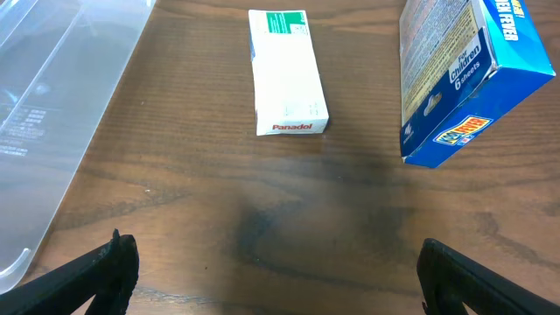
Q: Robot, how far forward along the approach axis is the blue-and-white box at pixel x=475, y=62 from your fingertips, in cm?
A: 7.6cm
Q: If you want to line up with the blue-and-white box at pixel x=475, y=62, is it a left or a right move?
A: Right
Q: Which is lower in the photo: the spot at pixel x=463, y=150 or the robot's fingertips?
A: The robot's fingertips
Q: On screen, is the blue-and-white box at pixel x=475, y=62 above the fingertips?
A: Yes
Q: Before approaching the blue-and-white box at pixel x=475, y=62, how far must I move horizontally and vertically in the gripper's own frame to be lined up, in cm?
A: Right: 9.8cm and up: 5.5cm
